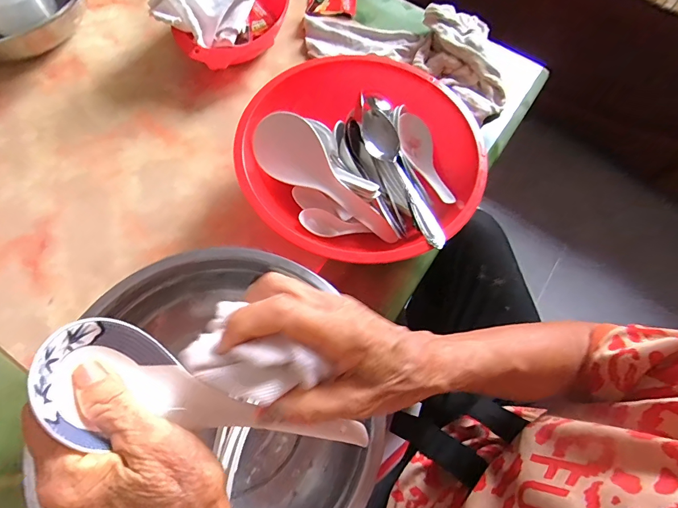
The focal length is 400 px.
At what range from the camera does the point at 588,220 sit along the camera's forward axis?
1.230m

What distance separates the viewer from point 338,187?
0.408 meters

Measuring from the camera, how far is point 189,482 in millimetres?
185

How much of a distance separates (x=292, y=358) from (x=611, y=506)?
0.631 ft

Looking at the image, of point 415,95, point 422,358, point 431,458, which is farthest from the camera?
point 415,95

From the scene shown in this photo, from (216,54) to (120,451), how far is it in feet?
1.493

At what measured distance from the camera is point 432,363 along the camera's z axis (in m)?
0.240

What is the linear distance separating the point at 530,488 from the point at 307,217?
30.2cm

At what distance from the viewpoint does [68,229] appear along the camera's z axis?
0.430 metres

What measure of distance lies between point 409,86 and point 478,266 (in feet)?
0.765

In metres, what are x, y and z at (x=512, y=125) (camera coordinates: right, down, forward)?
(0.224, -0.166, 0.512)

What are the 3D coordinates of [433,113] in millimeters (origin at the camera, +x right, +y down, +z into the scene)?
(108, -160, 453)

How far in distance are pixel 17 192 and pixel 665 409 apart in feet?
2.006

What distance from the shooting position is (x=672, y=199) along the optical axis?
1.092 m

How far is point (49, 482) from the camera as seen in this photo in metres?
0.167

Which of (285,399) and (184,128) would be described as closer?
(285,399)

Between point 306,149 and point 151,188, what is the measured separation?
191 mm

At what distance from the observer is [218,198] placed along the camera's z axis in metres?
0.459

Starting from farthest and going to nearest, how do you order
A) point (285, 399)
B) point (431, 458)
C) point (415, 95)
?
point (415, 95) → point (431, 458) → point (285, 399)

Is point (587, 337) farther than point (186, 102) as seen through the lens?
No

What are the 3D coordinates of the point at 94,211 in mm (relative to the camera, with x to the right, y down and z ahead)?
(-271, -48, 442)

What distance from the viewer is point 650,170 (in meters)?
1.049

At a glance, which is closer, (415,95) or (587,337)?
(587,337)
